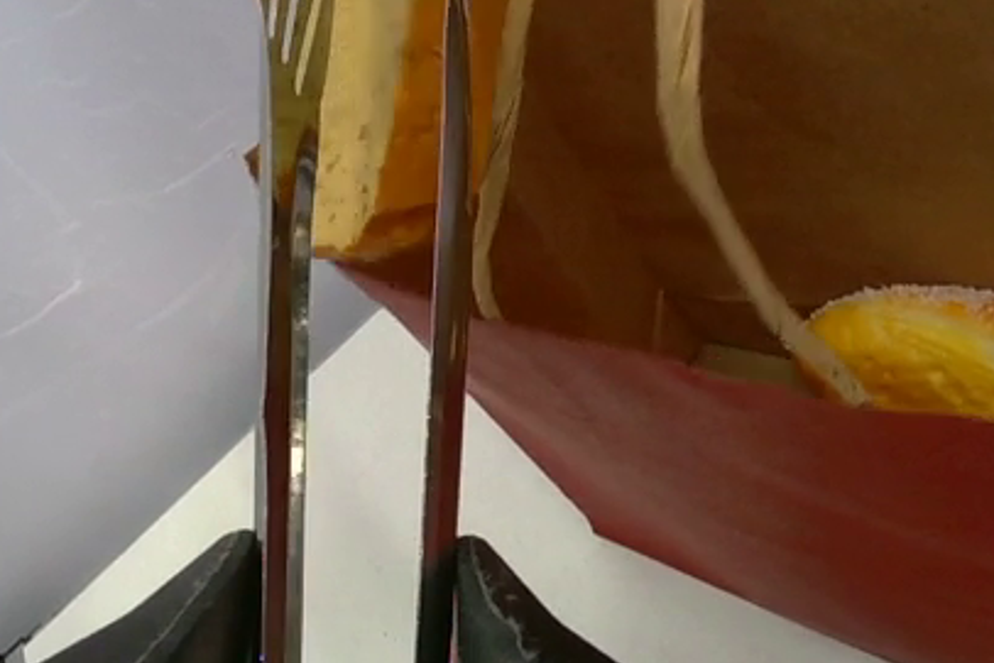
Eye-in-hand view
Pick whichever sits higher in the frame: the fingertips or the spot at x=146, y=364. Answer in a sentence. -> In the frame, the spot at x=146, y=364 appears higher than the fingertips.
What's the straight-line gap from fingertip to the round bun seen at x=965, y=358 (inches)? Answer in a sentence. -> The round bun seen at x=965, y=358 is 11 inches away.
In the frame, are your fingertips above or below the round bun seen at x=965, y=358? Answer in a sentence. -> The fingertips appear below the round bun seen at x=965, y=358 in the frame.
